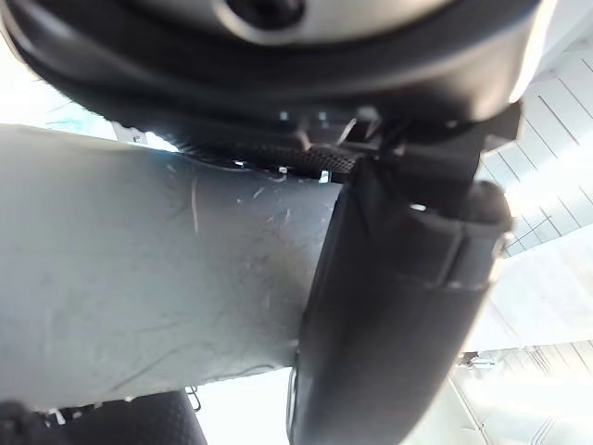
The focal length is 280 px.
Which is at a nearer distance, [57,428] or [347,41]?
[347,41]

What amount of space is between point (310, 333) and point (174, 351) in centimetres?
3.3

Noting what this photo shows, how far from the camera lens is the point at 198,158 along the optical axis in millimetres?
75

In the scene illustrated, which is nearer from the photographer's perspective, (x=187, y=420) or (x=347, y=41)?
(x=347, y=41)

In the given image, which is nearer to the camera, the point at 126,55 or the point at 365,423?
the point at 126,55

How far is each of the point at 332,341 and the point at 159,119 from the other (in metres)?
0.06

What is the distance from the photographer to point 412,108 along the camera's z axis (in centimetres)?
4.9

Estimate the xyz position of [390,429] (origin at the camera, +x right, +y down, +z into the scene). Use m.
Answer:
(0.020, 0.049, 0.071)

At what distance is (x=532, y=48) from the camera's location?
40mm

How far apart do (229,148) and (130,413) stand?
7.3 centimetres

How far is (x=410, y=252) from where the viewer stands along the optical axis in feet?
0.17

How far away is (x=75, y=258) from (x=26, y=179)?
0.02 meters

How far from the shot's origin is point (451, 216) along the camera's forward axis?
0.163 feet

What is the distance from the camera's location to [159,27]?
0.134 ft

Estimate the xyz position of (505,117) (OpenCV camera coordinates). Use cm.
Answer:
(3.6, -2.1, 5.2)

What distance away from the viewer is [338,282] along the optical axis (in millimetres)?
62

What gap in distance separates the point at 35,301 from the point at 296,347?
0.197ft

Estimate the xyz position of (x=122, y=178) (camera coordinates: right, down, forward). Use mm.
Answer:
(-46, -13, 69)

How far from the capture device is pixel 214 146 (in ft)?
0.22

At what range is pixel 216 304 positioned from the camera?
2.84 inches
